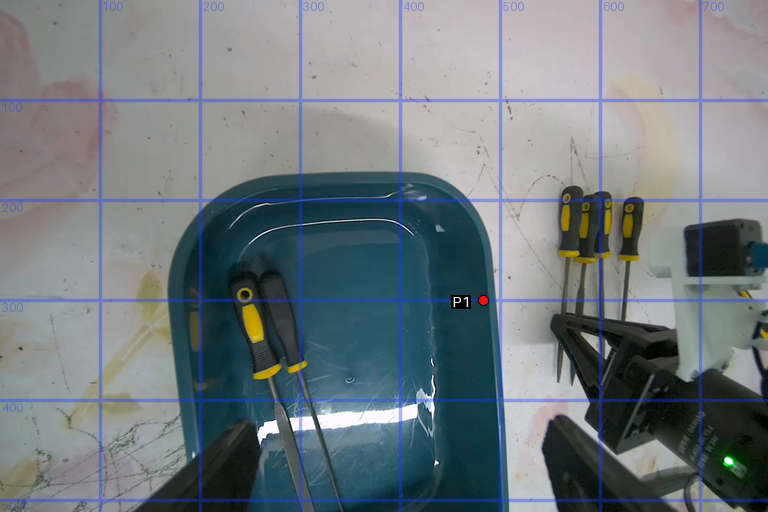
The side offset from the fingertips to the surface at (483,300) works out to 5.1 centimeters to the right.
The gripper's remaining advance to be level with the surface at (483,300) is 9.7 centimeters.
